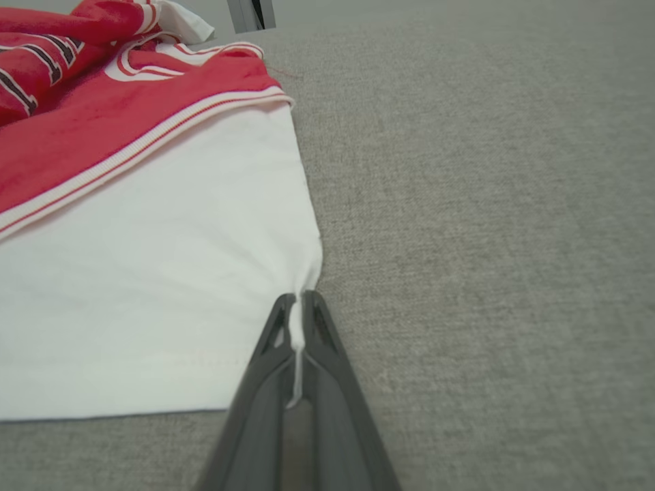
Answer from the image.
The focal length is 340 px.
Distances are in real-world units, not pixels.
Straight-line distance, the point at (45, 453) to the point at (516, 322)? Somewhere around 121 mm.
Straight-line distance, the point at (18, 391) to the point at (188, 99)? Somewhere around 122 mm.
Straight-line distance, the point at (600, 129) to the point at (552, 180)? Somewhere around 41 mm.
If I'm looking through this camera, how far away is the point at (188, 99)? 143 mm or so.
